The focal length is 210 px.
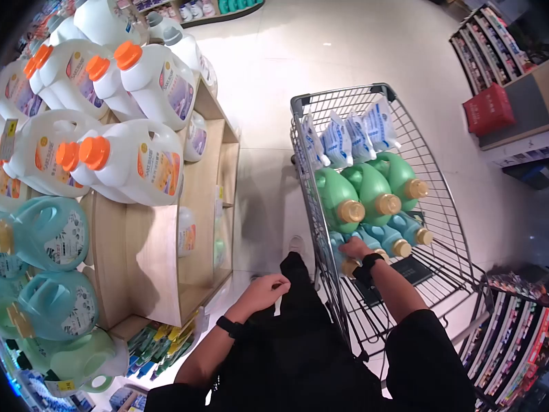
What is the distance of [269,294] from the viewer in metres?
0.418

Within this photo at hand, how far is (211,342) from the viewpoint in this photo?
0.322 m

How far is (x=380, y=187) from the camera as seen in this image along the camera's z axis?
57.3 cm

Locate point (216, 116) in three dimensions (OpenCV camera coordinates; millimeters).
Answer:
(-260, -400, 859)

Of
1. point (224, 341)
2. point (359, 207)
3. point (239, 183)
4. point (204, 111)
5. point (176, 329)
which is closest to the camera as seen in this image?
point (224, 341)

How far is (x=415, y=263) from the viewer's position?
63.4 cm

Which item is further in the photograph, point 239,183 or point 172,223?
point 239,183

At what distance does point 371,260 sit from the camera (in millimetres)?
476

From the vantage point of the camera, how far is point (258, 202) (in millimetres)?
1338

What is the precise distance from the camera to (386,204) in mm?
519

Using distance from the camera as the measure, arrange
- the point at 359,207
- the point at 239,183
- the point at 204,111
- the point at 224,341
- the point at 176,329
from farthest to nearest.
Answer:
the point at 239,183, the point at 204,111, the point at 176,329, the point at 359,207, the point at 224,341

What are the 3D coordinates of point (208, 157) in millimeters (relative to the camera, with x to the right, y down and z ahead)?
(-304, -222, 914)

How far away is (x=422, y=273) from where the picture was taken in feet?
1.872

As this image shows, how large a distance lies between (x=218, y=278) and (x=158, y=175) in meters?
0.755

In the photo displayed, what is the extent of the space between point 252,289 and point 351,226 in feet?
1.080

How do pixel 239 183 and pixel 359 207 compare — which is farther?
pixel 239 183

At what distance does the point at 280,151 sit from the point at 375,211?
0.890 meters

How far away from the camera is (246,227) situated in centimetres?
134.7

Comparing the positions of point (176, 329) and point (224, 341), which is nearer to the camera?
point (224, 341)

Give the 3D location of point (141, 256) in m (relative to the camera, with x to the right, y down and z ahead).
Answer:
(-0.407, 0.149, 0.537)

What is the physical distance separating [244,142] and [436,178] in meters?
1.142

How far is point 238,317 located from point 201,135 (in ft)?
2.347

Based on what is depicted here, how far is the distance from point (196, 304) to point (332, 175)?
2.207 ft
